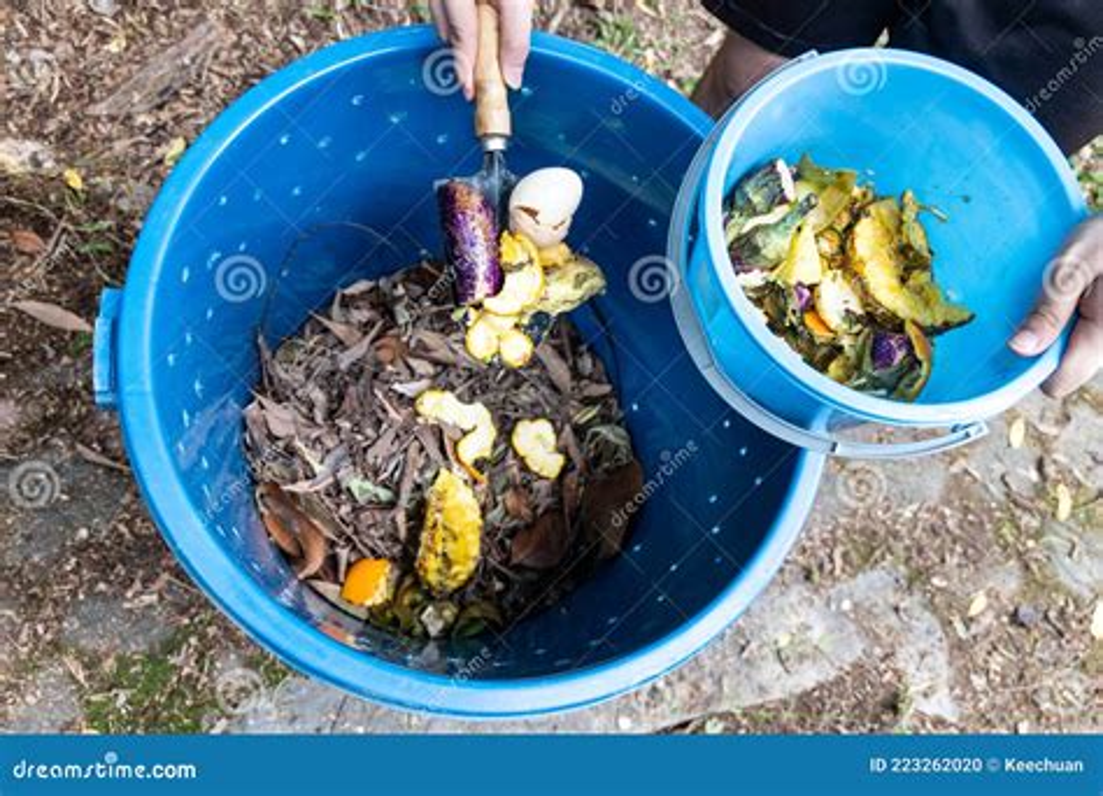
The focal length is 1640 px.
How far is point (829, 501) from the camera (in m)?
1.406
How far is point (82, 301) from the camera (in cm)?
130.6
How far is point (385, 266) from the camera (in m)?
1.279
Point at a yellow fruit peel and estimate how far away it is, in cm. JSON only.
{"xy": [450, 534], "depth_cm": 116.4}
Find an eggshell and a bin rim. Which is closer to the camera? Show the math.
Eggshell: at (545, 205), depth: about 109.4 cm
Bin rim: at (252, 592), depth: about 99.3 cm
Compare the depths: 99.3 < 109.4
Answer: bin rim
